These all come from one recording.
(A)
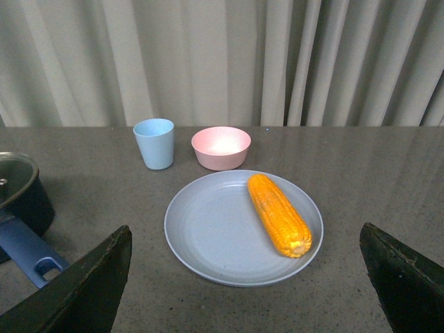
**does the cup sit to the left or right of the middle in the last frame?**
Left.

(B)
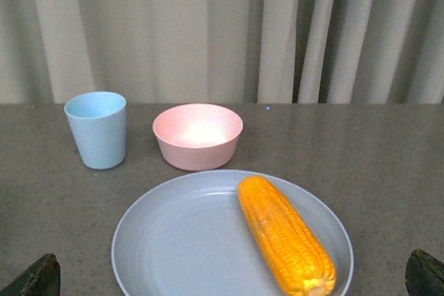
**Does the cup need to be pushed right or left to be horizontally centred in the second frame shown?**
Right.

